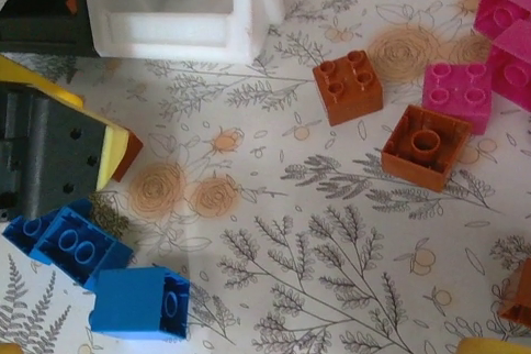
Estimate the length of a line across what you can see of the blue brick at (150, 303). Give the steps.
Real size ≈ 4.8 cm
Endpoints: (94, 303), (188, 303)
Size in the image = 188 − 94 = 94 px
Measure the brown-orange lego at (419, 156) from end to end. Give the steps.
Real size ≈ 3.5 cm
Endpoints: (407, 181), (440, 115)
Size in the image = √((440 − 407)² + (181 − 115)²) = 74 px
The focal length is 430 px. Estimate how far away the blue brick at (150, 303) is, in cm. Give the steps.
Distance from the camera = focal length × real size ÷ size in the image = 430 × 4.8 ÷ 94 = 22.0 cm
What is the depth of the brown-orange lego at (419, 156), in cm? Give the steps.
Distance from the camera = focal length × real size ÷ size in the image = 430 × 3.5 ÷ 74 = 20.3 cm
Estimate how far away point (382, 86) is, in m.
0.231
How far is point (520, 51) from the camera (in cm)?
20.1
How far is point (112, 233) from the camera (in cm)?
27.1
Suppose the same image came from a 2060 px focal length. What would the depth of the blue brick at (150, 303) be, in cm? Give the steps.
Distance from the camera = focal length × real size ÷ size in the image = 2060 × 4.8 ÷ 94 = 105.2 cm
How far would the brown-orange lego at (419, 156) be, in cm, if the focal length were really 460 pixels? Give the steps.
Distance from the camera = focal length × real size ÷ size in the image = 460 × 3.5 ÷ 74 = 21.8 cm
